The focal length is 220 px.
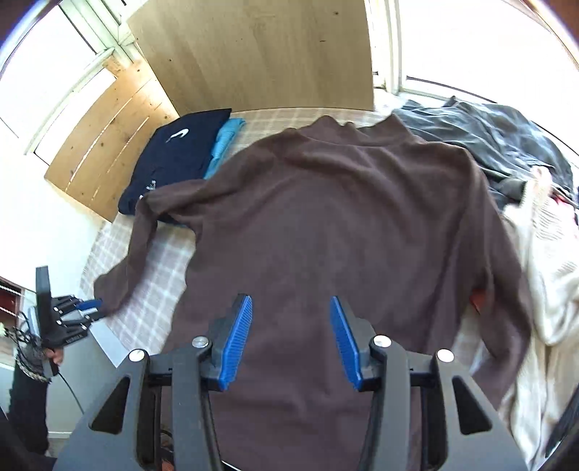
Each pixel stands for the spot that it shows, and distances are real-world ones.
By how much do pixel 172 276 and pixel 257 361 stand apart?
213 mm

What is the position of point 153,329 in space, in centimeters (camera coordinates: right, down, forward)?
(-24.1, 15.6, 32.1)

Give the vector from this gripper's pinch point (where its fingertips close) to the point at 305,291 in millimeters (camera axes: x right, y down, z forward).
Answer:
(18, 23, 135)

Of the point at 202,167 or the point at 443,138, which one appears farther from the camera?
the point at 202,167

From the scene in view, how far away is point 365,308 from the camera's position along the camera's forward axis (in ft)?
0.78

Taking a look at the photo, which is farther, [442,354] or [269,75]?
[269,75]

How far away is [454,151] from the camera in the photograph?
0.783 feet

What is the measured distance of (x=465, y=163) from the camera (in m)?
0.23

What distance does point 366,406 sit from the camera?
0.20 meters

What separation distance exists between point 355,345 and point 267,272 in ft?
0.71

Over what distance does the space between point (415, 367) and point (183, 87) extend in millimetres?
670

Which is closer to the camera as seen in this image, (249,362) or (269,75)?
(249,362)

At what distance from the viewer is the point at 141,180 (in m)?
0.43

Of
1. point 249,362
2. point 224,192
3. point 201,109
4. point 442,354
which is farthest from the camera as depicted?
point 201,109

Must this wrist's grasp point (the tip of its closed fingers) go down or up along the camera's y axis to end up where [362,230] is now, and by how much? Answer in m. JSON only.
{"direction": "up", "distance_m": 0.051}

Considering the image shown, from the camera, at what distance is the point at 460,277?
21.2cm

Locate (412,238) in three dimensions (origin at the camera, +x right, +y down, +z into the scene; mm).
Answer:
(153, -4, 247)

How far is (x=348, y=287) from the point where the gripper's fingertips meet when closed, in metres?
0.14

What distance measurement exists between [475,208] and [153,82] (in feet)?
2.52

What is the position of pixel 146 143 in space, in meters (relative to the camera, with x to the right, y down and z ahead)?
(-0.387, -0.266, 0.472)

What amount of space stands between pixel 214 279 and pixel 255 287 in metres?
0.06

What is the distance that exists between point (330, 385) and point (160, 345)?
28.3 cm

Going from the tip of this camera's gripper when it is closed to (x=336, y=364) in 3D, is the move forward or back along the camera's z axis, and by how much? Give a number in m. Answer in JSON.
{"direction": "forward", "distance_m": 0.096}

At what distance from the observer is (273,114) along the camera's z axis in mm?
449

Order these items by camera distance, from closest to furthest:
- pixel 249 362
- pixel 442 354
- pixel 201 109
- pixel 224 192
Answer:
pixel 442 354 → pixel 249 362 → pixel 224 192 → pixel 201 109

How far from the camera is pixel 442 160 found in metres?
0.26

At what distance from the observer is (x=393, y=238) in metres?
0.26
